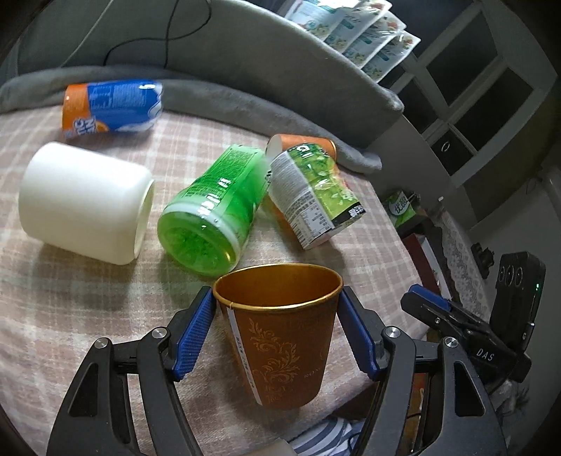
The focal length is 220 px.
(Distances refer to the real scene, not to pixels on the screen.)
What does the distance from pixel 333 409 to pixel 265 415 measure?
74 mm

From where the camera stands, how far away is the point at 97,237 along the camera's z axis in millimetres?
94

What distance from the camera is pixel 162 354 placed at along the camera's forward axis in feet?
0.21

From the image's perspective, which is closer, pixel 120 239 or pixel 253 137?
pixel 120 239

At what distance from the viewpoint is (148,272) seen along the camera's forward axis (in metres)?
0.14

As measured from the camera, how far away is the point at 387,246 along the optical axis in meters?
0.37

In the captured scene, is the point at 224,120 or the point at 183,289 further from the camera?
the point at 224,120

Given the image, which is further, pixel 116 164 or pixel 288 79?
pixel 288 79

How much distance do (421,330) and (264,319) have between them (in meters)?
0.36

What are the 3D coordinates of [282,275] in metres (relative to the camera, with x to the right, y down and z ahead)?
(0.004, 0.029, 0.148)

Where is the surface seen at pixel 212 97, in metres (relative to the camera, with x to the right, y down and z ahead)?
(-0.096, -0.206, 0.270)

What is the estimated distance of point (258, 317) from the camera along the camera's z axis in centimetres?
8.5

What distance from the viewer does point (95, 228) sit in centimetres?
9.1

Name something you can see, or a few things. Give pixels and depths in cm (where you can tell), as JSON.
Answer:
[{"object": "grey padded backrest", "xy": [245, 70], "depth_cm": 27.7}, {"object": "pink-and-cream plaid blanket", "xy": [87, 298]}, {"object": "green tea bottle", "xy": [214, 214], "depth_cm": 12.7}, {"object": "orange paper cup", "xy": [280, 337], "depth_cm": 8.7}, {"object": "grapefruit-label bottle", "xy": [312, 193], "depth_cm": 20.3}, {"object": "orange-and-blue bottle", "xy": [112, 107], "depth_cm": 14.9}]

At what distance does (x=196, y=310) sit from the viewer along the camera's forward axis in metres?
0.09

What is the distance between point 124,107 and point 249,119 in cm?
20.3

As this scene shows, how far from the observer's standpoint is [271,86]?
313 mm

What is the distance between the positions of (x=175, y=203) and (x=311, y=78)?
343 millimetres
